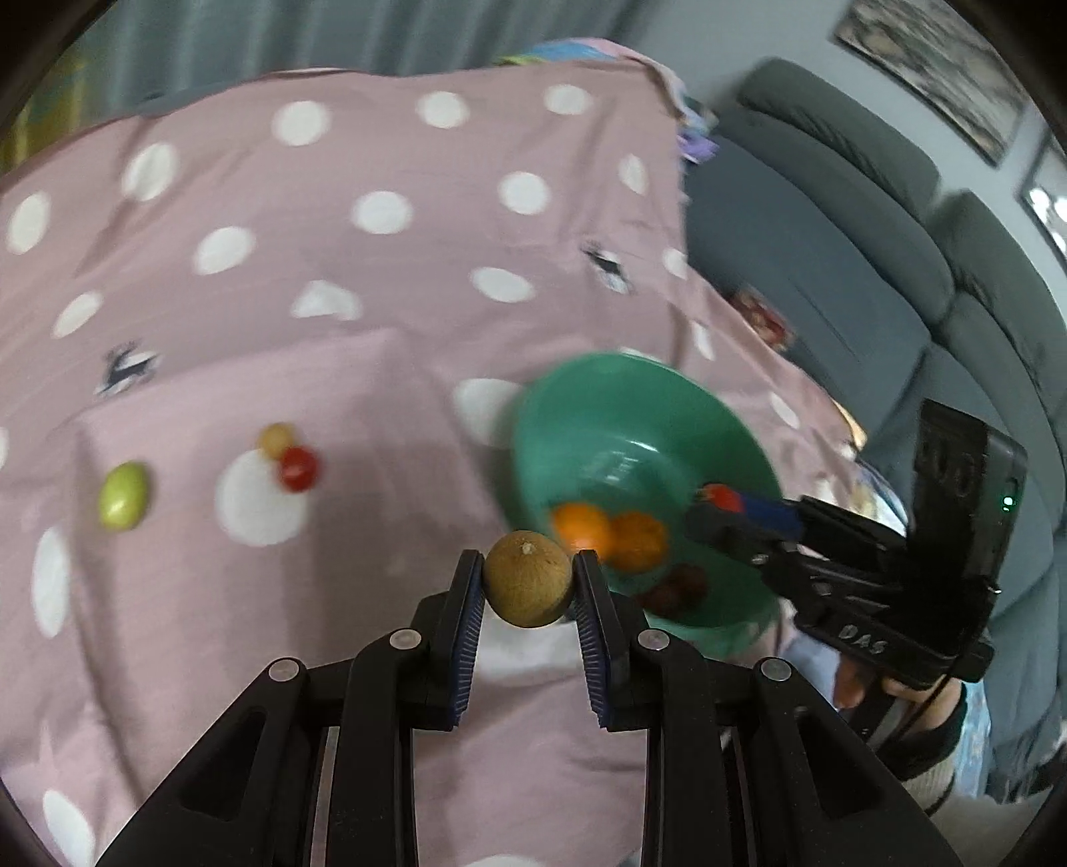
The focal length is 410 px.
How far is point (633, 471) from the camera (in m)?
0.332
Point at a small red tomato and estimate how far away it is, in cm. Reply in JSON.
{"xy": [298, 467], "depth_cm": 22.3}
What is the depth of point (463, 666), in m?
0.080
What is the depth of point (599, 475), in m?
0.318
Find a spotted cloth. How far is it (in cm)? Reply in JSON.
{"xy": [361, 260], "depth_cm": 38.1}
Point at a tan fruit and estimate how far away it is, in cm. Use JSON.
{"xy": [527, 570], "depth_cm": 10.9}
